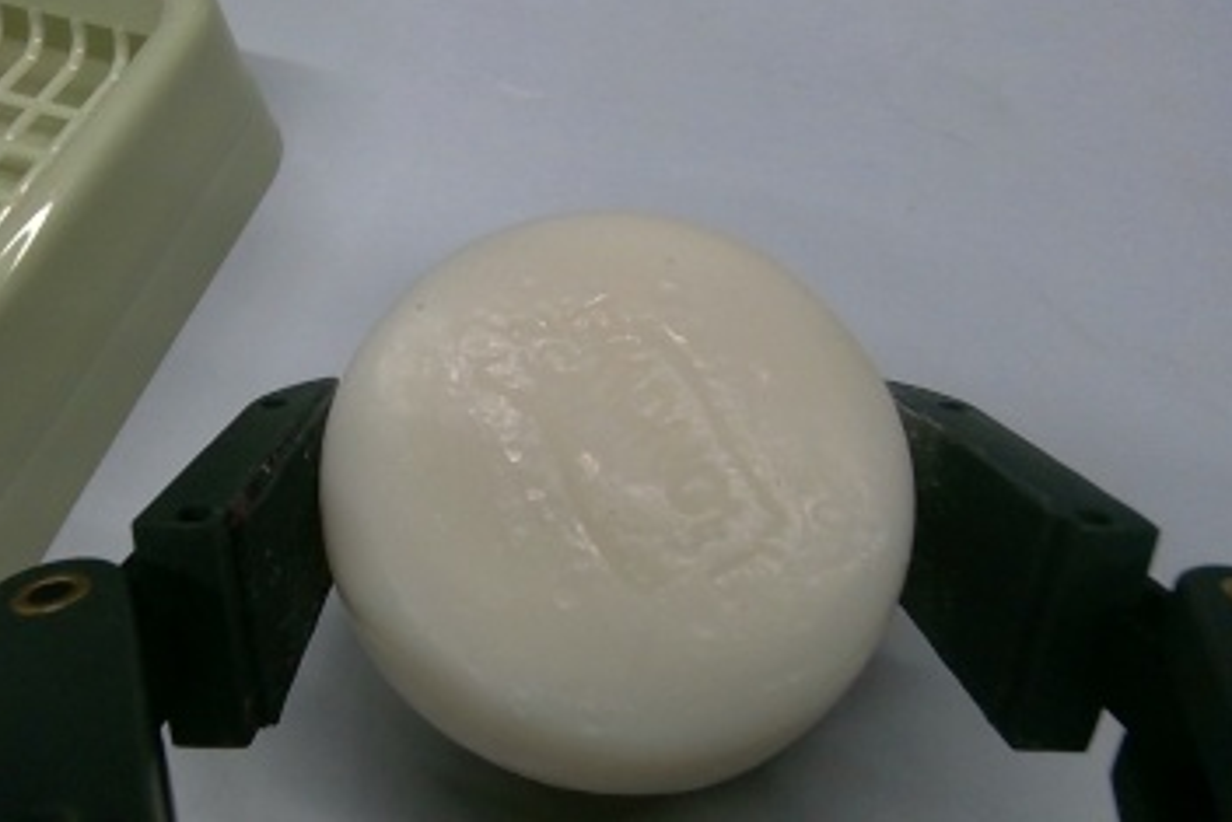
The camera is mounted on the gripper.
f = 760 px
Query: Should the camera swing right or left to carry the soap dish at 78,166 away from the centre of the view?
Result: right
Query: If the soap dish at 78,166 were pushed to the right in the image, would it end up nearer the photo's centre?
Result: yes
